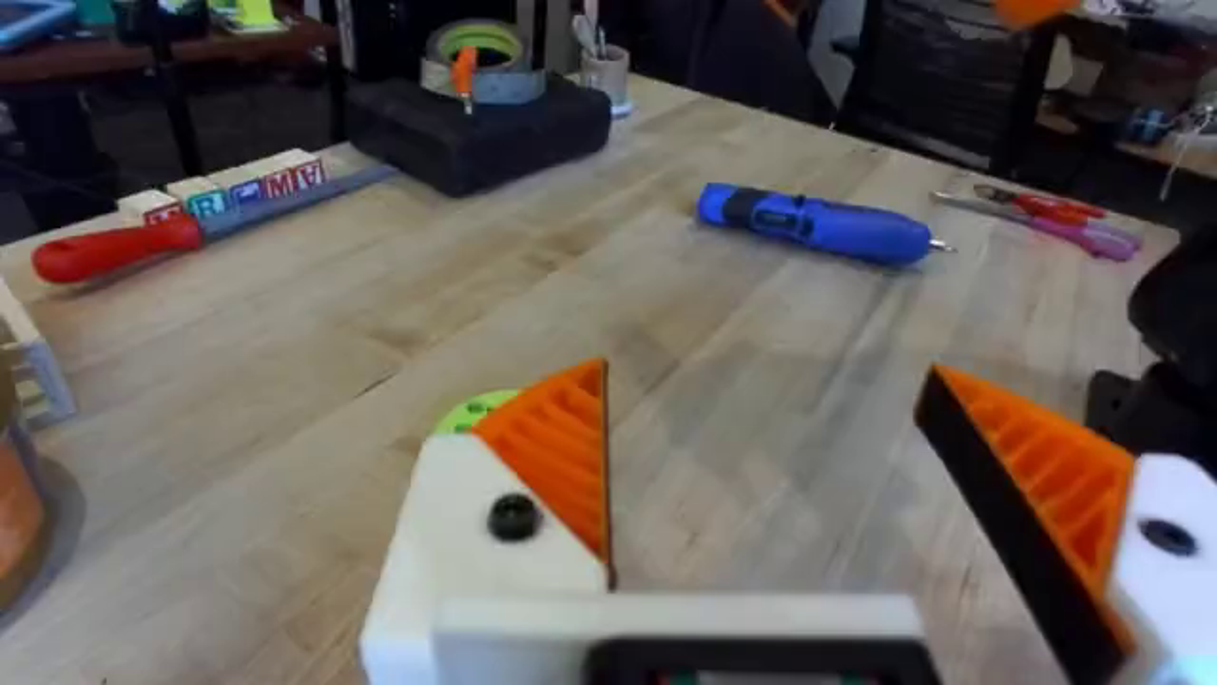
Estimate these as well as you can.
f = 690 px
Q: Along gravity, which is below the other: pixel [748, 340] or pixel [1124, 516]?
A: pixel [748, 340]
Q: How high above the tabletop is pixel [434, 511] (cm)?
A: 21.1
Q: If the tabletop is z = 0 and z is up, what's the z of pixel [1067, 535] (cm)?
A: 21.7
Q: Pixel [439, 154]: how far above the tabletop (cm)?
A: 4.0
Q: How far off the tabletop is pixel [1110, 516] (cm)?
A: 22.0
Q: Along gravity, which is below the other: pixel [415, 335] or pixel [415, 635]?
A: pixel [415, 335]
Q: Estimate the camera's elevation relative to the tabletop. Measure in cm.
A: 28.5
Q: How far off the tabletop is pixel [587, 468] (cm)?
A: 20.8
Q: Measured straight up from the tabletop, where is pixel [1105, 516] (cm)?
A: 22.0
